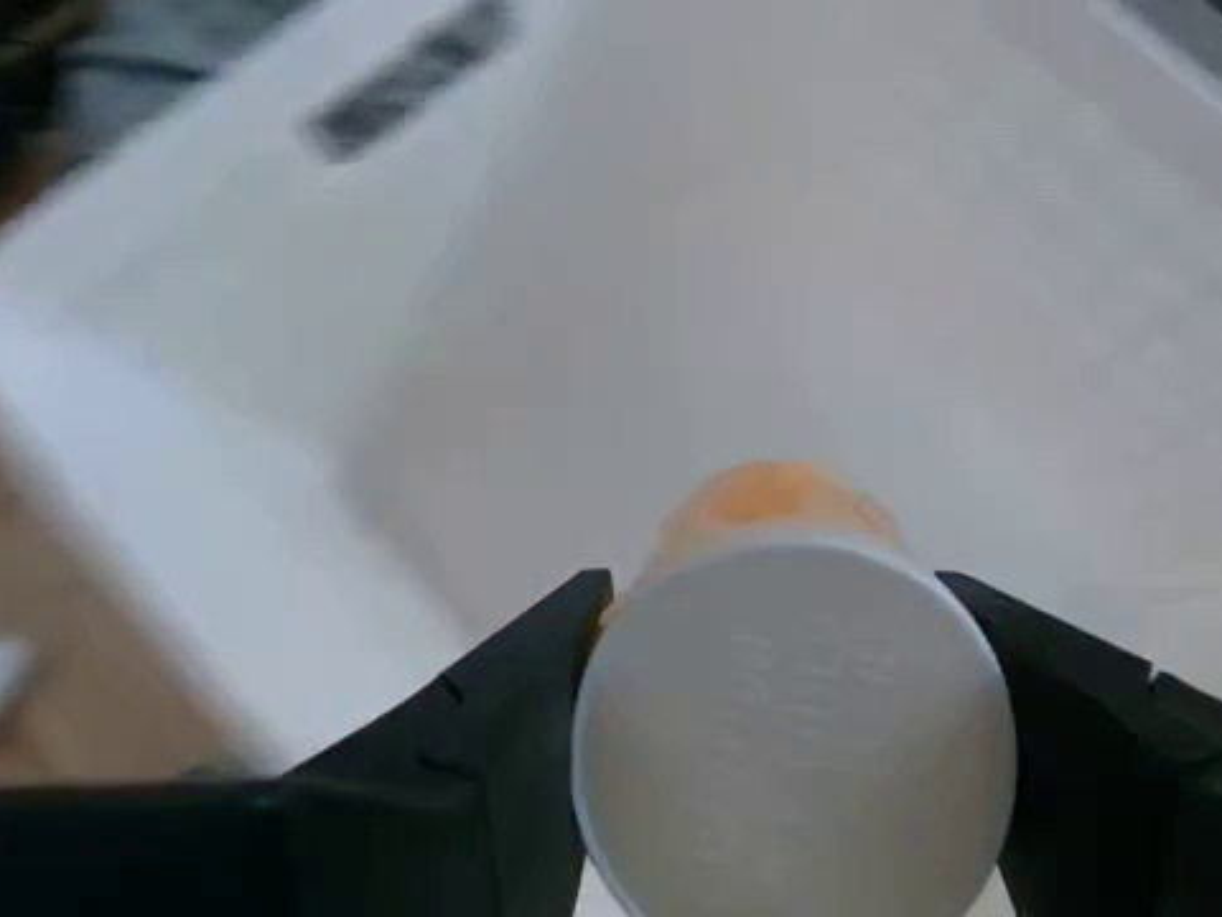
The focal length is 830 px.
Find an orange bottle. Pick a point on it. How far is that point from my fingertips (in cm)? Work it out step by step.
Where the fingertips would meet: at (787, 601), depth ≈ 10.9 cm
Orange bottle: at (793, 724), depth ≈ 7.9 cm
Ahead = object depth − fingertip depth = 7.9 − 10.9 = -3.0 cm
Right of the fingertips ≈ -0.2 cm
Down from the fingertips ≈ 0.7 cm
Total distance = √(ahead² + right² + down²) = √((-3.0)² + (-0.2)² + 0.7²) = 3.1 cm
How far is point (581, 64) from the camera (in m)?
0.318
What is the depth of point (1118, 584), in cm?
40.9
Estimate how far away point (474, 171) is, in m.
0.317
